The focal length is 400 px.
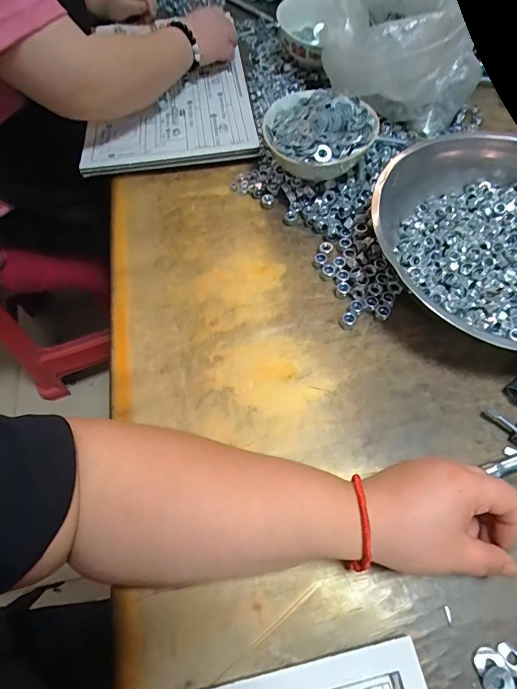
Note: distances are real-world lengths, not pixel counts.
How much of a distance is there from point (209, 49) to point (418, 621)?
0.76m

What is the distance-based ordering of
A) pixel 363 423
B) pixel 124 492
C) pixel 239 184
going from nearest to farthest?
pixel 124 492 < pixel 363 423 < pixel 239 184

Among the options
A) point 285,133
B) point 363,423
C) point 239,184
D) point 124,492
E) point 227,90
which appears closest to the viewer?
point 124,492

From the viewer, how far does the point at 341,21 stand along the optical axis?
1.765ft

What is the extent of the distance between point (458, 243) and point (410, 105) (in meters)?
0.24

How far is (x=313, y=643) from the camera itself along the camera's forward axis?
0.948 feet

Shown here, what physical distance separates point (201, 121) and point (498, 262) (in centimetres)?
44.0

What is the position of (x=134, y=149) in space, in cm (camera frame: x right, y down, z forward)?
(-17.2, -26.9, 54.6)

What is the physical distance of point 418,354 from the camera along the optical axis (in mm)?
396

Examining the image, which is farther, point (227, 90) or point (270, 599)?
point (227, 90)

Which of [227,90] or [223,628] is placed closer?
[223,628]

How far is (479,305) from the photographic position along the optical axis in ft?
1.25

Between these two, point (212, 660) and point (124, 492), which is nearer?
point (124, 492)

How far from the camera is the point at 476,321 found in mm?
370

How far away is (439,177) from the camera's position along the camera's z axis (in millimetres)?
456

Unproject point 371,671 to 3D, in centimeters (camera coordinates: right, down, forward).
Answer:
(7.8, 22.6, 27.4)

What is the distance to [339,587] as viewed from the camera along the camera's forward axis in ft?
1.00

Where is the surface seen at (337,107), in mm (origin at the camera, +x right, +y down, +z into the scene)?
(91, -272, 456)

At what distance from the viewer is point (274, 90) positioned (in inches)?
24.23

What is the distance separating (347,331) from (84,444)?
266 mm

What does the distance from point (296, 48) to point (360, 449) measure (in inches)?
23.44

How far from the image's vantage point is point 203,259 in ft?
1.55

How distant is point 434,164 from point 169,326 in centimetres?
34.2
